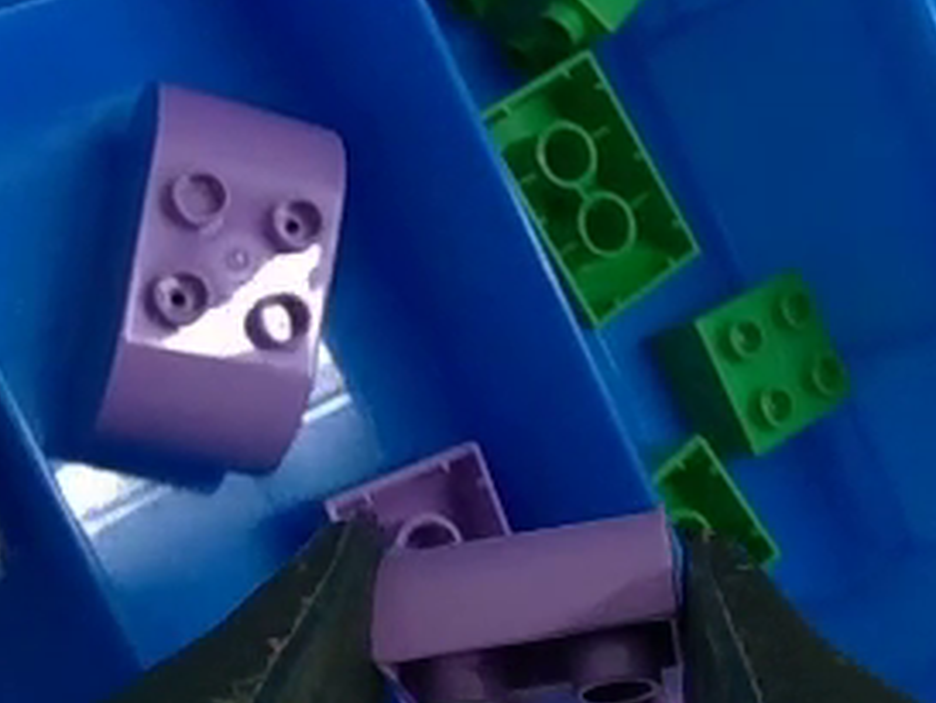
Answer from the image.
1. To increase the gap between the green brick located at (756, 372) and the purple brick located at (221, 320) by moving only the green brick located at (756, 372), do I sweep it right or left in the image?
right
2. In the camera view, does sliding the purple brick located at (221, 320) toward the green brick located at (756, 372) mean moving it right or left?
right
